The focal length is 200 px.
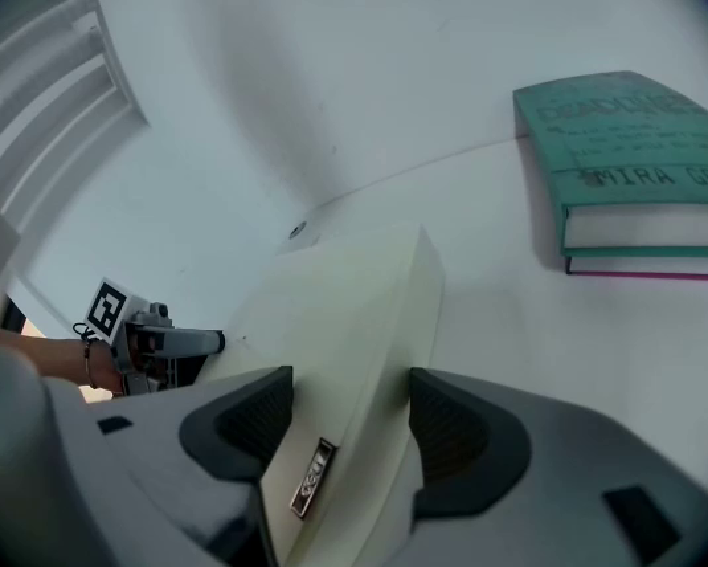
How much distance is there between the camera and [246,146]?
45.5 centimetres

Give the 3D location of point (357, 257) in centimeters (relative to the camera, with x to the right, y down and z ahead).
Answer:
(0.2, -1.6, 12.2)

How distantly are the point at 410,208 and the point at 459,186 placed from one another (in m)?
0.07

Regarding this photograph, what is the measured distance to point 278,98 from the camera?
299mm

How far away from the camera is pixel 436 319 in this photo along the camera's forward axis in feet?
0.46

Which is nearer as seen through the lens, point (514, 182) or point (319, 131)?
point (514, 182)

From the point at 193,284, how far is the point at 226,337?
890 millimetres

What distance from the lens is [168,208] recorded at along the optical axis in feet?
2.19

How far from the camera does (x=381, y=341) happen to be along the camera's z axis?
9.3cm

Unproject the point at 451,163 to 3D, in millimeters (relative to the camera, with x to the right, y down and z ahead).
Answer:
(156, -186, 266)

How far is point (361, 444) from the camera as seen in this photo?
0.07m

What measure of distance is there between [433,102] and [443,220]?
19.3 cm

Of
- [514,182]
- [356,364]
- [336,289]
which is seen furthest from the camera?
[514,182]

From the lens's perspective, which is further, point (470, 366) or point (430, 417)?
point (470, 366)

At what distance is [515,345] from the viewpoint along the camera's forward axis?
10.9 centimetres

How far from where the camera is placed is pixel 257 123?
0.37 meters

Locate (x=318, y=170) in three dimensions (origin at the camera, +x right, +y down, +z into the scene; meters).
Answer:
(-0.087, -0.278, 0.443)

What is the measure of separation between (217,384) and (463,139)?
38.9cm

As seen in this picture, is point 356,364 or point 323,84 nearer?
point 356,364

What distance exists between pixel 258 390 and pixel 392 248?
0.318ft

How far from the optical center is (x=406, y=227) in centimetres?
11.8

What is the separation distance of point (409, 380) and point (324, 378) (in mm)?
44

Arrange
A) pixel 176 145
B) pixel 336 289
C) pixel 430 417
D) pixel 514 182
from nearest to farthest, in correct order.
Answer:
pixel 430 417, pixel 336 289, pixel 514 182, pixel 176 145
